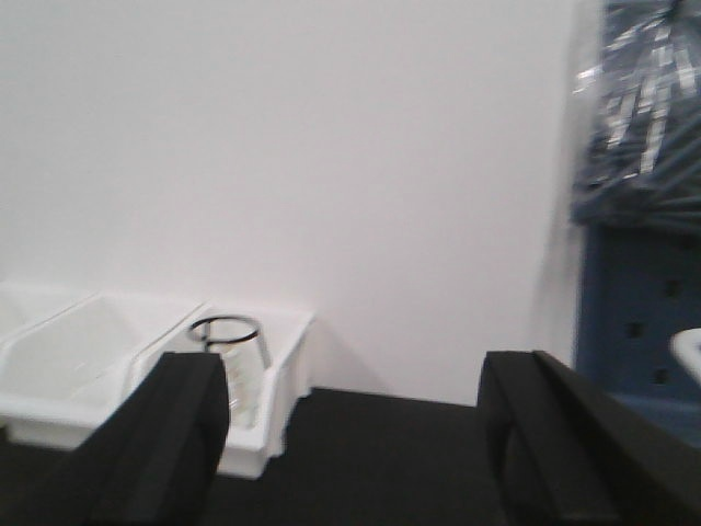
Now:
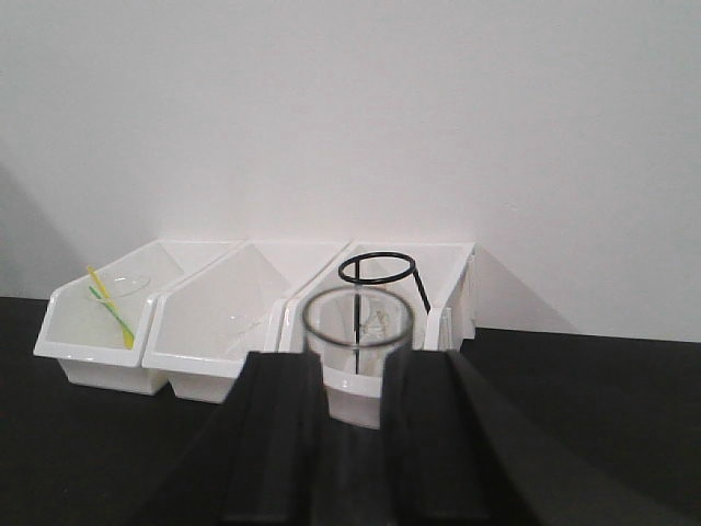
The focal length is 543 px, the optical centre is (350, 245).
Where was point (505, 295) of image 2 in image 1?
[337, 359]
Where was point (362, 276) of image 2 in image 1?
[211, 336]
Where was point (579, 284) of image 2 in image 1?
[395, 353]
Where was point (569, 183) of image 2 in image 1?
[391, 270]
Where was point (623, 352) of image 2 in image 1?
[424, 412]
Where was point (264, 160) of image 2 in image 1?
[130, 219]
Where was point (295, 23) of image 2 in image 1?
[175, 106]
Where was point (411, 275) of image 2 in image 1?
[255, 337]
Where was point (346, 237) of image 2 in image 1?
[199, 298]
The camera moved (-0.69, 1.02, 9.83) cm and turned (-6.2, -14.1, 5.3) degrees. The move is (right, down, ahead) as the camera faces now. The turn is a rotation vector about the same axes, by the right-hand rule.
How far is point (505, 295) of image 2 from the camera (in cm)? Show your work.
Match in image 1: (337, 359)
Lens distortion: small
With the camera's turn undone = (337, 359) rotated by (6.2, 14.1, -5.3) degrees = (480, 295)
Disparity in x = 480 - 505 = -25 px
Pixels from centre = 480 - 350 = 130 px
Depth = (focal length × move right - pixels from centre × move ahead) / disparity = (543 × (-0.69) - 130 × 9.83) / (-25) = (-374.67 - 1277.9) / (-25) = -1652.57 / (-25) = 66.1 cm
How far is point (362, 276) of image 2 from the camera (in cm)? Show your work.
Match in image 1: (211, 336)
Lens distortion: small
With the camera's turn undone = (211, 336) rotated by (6.2, 14.1, -5.3) degrees = (354, 280)
Disparity in x = 354 - 362 = -8 px, too small to triangulate
Depth ≈ 60.2 cm
